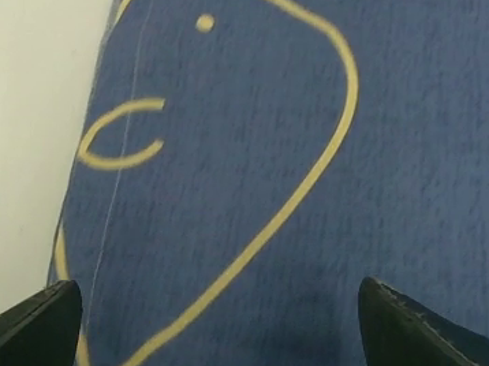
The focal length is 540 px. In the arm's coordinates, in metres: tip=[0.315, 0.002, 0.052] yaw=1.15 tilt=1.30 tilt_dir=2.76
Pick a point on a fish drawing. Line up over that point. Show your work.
Fish drawing: pixel (220, 157)
Going straight down, the gripper lands at: (232, 323)
Offset right in the image ~ -0.003 m
Offset up in the image ~ 0.065 m
Image right, in the arm's axes = (cos(yaw), sin(yaw)) = (cos(1.15), sin(1.15)) = (0.408, 0.913)
Image up, in the arm's axes = (-sin(yaw), cos(yaw)) = (-0.913, 0.408)
Move = offset right * image right + offset up * image up = -0.003 * (0.408, 0.913) + 0.065 * (-0.913, 0.408) = (-0.061, 0.024) m
New position = tip + move = (0.315, 0.002) + (-0.061, 0.024) = (0.254, 0.026) m
Distance to move = sqrt((-0.061)**2 + 0.024**2) = 0.066 m
Lined up already (within 0.02 m)? 0.066 >= 0.02, so no
